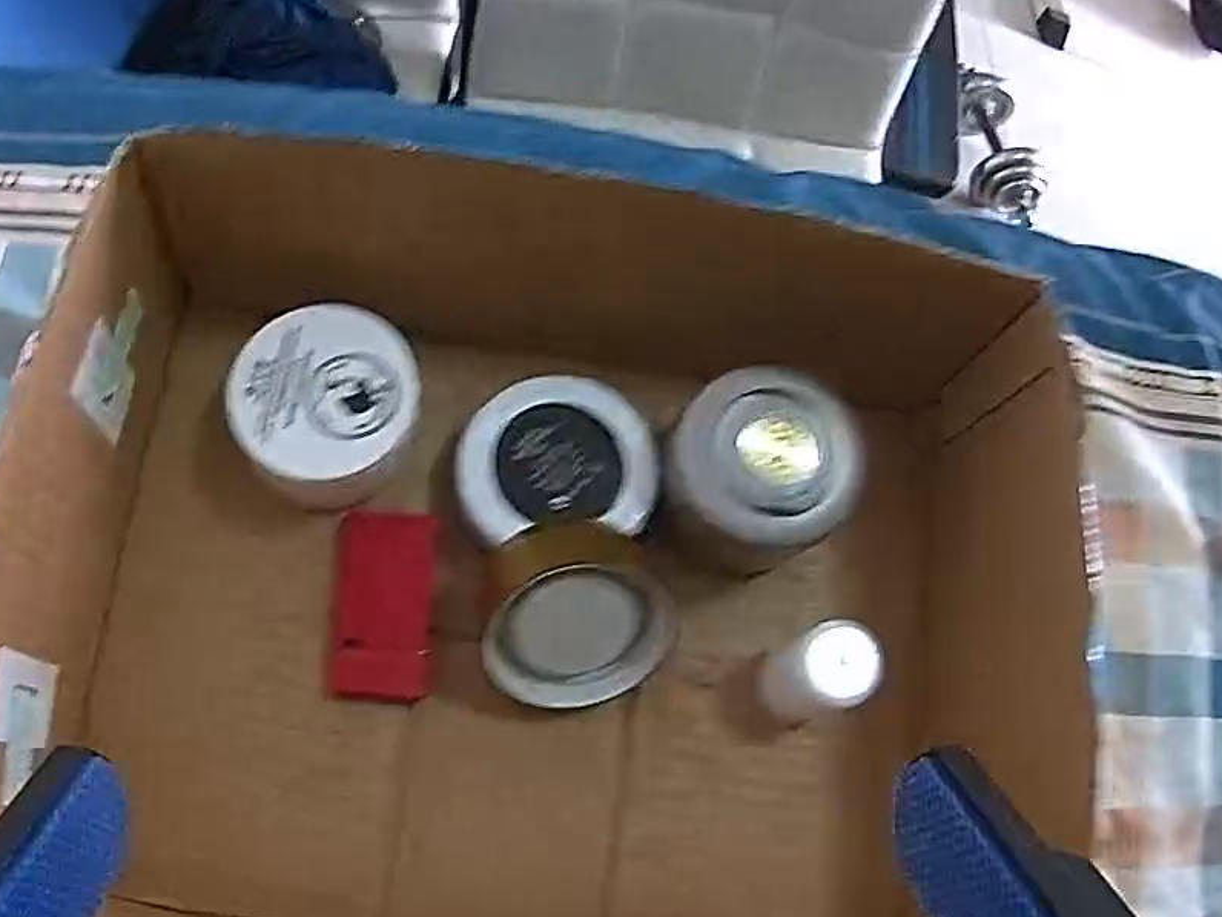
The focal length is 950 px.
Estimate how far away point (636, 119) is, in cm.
82.8
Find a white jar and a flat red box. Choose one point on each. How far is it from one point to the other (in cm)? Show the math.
White jar: at (324, 404), depth ~ 32.9 cm
Flat red box: at (383, 604), depth ~ 33.9 cm
Difference in the image plane ~ 7.4 cm
Depth difference = 33.9 - 32.9 = 1.0 cm
Distance = sqrt(difference in the image plane**2 + depth difference**2) = sqrt(7.4**2 + 1.0**2) = 7.5 cm
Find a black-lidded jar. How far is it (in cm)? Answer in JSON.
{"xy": [556, 458], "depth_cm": 34.8}
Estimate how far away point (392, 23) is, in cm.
83.9
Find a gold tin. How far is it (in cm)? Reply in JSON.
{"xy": [577, 624], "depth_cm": 32.2}
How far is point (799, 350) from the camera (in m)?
0.363
